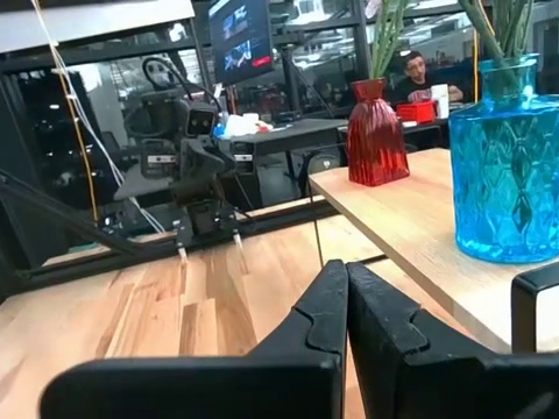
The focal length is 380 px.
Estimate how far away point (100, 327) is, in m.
0.51
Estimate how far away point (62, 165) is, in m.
3.23
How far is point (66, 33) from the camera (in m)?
3.02
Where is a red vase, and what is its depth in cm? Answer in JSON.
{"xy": [375, 147], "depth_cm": 40.5}
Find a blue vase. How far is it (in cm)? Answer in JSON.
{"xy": [510, 133], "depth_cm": 18.9}
